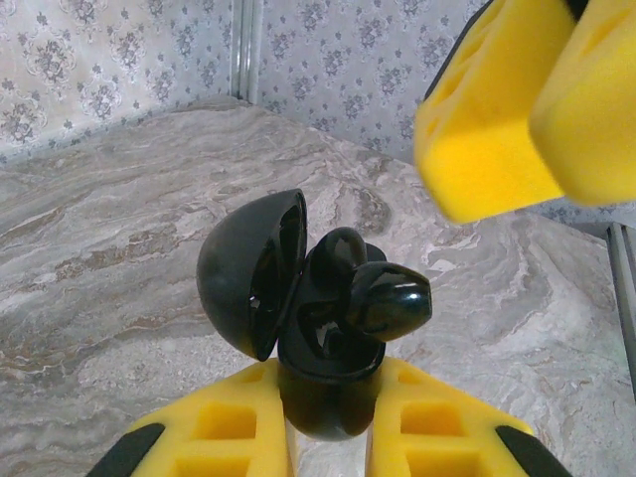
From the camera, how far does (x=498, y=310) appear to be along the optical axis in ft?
1.36

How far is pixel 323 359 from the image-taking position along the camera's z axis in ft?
0.23

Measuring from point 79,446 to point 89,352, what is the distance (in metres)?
0.07

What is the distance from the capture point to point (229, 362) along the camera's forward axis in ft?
1.02

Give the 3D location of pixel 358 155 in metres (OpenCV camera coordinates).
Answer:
(0.070, -0.137, 0.643)

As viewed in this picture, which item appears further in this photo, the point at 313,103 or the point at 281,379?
the point at 313,103

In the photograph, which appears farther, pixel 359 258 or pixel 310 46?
pixel 310 46

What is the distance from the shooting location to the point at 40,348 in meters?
0.29

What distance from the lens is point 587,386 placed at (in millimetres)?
358

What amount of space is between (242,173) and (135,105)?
0.748ft

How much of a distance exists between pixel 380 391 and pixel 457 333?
339 millimetres

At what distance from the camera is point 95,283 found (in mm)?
349

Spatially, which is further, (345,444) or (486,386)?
(486,386)

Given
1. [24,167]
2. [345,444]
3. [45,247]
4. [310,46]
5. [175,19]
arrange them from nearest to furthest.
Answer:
[345,444]
[45,247]
[24,167]
[175,19]
[310,46]

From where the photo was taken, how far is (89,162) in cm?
49.5

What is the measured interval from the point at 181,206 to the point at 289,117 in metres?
0.40

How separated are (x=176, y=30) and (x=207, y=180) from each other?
288 millimetres

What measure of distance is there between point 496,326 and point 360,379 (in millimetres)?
378

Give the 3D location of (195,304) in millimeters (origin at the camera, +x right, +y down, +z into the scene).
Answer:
(-109, 60, 352)

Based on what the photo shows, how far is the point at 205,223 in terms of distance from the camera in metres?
0.44

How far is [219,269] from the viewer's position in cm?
7.4

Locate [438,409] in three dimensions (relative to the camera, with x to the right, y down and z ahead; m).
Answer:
(0.021, 0.030, 0.068)

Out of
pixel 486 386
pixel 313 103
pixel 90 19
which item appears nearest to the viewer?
pixel 486 386
